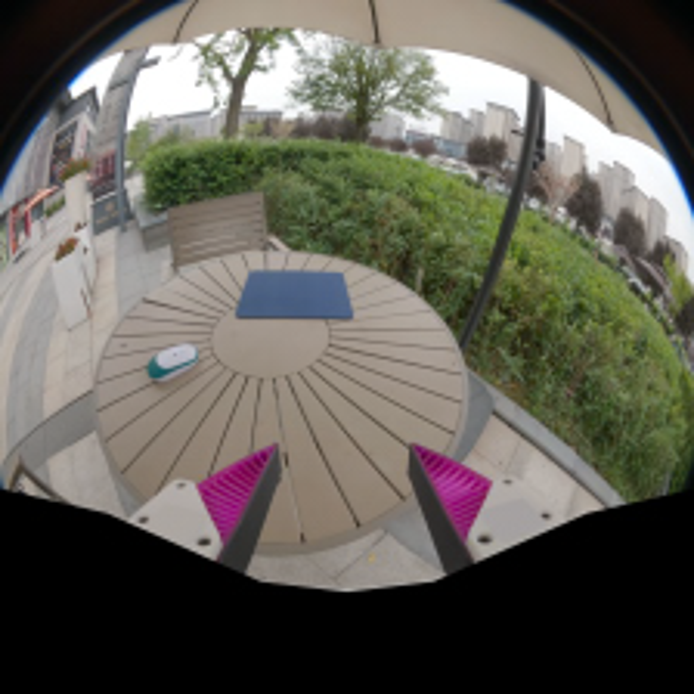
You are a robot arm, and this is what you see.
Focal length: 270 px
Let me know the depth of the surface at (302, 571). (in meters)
0.685 meters

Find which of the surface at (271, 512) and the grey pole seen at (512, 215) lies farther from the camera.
The grey pole seen at (512, 215)

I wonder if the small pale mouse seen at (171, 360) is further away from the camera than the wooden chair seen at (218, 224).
No

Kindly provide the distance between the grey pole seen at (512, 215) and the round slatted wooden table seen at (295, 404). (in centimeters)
85.2 centimeters

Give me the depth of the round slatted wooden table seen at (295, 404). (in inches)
15.8 inches

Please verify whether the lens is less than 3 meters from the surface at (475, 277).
Yes

